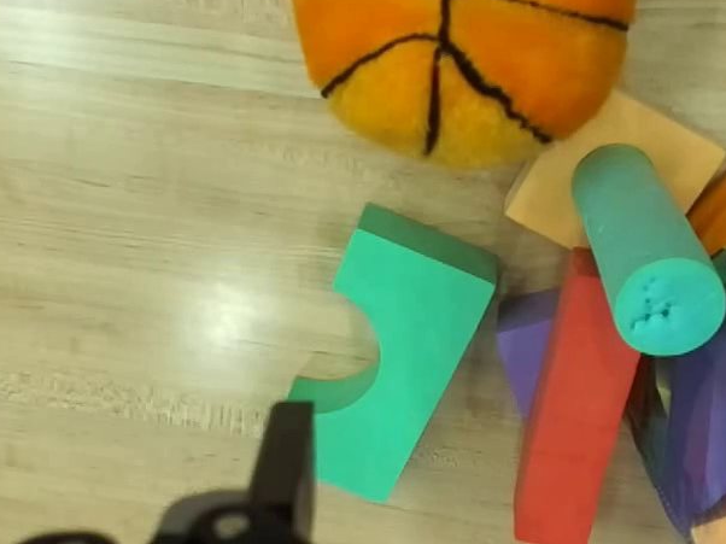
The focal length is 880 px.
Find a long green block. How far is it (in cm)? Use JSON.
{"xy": [419, 276], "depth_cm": 43.6}
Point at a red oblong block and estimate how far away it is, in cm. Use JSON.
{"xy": [590, 357], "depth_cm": 40.0}
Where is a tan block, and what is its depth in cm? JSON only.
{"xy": [627, 122], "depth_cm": 40.5}
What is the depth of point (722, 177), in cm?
42.7
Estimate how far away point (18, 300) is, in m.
0.516
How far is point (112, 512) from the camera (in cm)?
58.0
